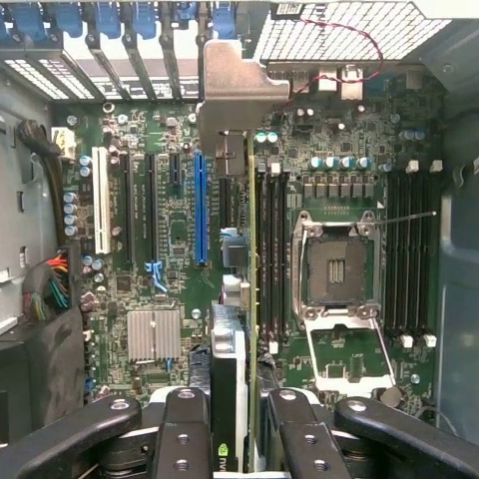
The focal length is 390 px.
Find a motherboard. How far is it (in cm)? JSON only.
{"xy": [343, 234], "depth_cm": 33.5}
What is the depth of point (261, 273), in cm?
33.5
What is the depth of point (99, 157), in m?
0.316
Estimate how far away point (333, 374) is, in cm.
34.7
